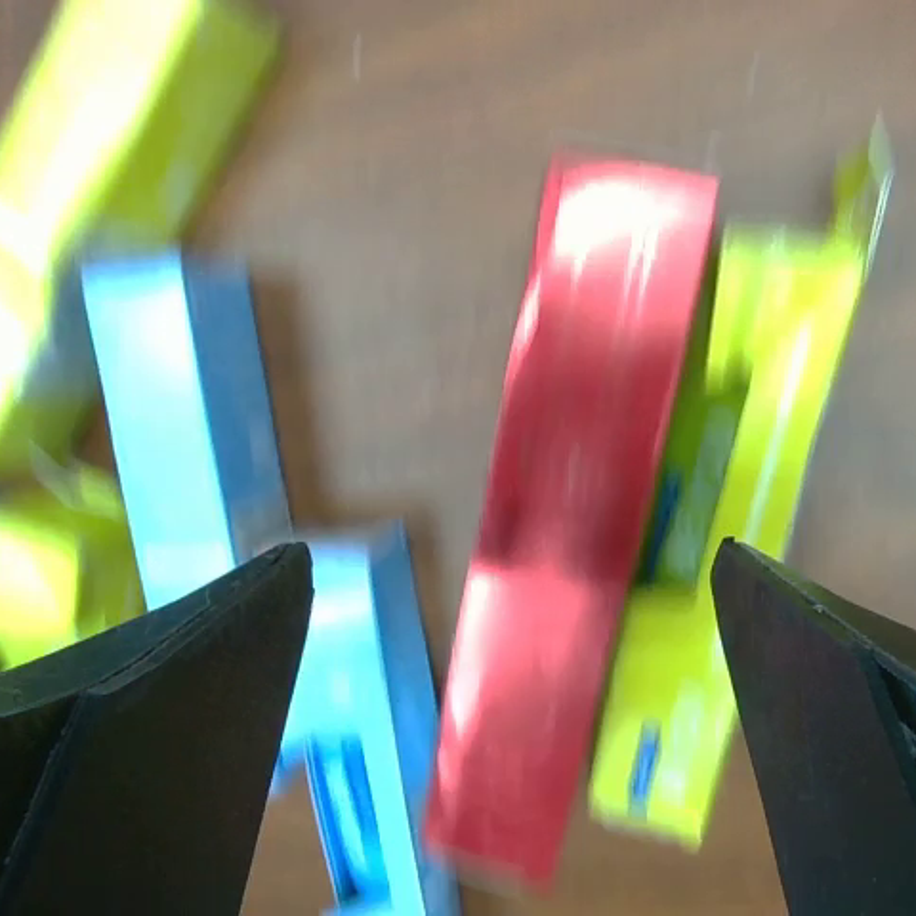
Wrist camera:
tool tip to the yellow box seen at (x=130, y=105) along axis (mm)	116
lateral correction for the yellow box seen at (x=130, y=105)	left
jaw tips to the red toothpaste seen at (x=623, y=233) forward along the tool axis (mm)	66
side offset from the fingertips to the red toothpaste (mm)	25 to the right
